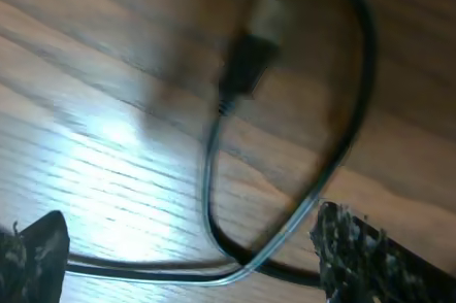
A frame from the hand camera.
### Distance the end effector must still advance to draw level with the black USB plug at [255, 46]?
1.9 in

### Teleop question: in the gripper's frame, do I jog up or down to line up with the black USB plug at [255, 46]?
up

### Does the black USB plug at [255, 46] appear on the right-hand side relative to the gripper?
yes

